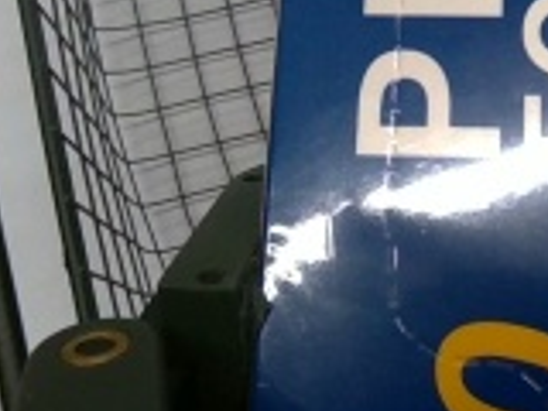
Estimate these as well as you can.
The scene depth at pixel (361,371) is 2.9 inches.
The 3D distance between pixel (70,371) and pixel (508,46) comes to 2.1 inches.
The estimated distance from pixel (131,351) to pixel (42,169) is 6.4 inches.
Pixel (70,371) has a depth from the camera of 2.9 inches.
The camera sees pixel (131,351) at a depth of 2.9 inches.
Comparing how far pixel (207,142) and pixel (508,46) are from the camera, the nearer is pixel (508,46).
